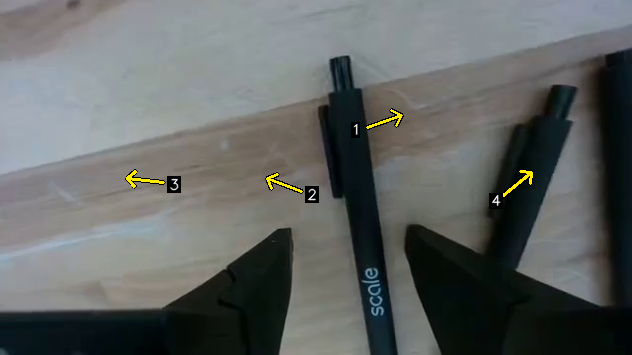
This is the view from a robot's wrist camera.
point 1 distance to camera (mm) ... 79
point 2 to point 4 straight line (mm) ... 68
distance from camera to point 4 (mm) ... 80
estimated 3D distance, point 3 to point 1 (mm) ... 77
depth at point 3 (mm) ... 91
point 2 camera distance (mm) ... 87
